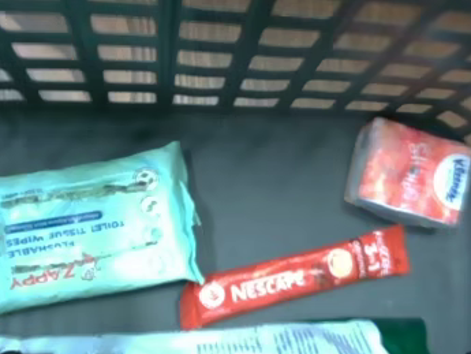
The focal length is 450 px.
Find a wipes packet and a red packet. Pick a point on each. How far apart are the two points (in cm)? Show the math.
Wipes packet: pixel (79, 231), depth: about 24.0 cm
Red packet: pixel (238, 291), depth: about 27.0 cm
Offset across the image: about 9.3 cm
Depth offset = 27.0 - 24.0 = 3.0 cm
Distance = sqrt(offset across the image^2 + depth offset^2) = sqrt(9.3^2 + 3.0^2) = 9.8 cm
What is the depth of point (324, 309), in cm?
28.6
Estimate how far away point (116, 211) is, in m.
0.245
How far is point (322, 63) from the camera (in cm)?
22.0
